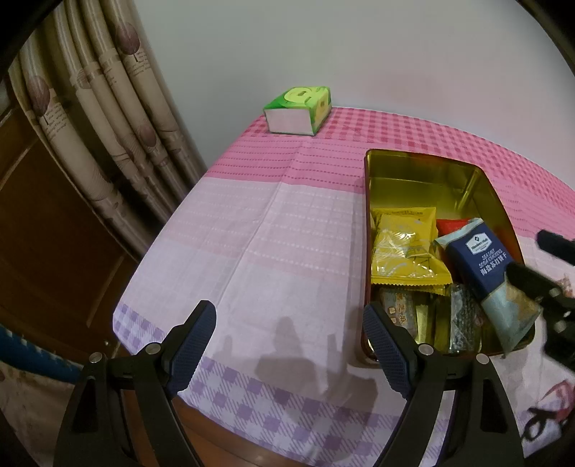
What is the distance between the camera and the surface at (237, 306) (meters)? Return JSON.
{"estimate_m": 0.210}
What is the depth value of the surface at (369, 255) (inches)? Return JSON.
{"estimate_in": 6.4}
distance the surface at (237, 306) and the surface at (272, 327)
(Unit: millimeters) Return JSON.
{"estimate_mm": 43}
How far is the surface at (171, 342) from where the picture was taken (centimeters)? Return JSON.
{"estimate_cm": 7.1}
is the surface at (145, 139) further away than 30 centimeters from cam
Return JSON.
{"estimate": true}
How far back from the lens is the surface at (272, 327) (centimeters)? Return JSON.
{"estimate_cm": 19.2}
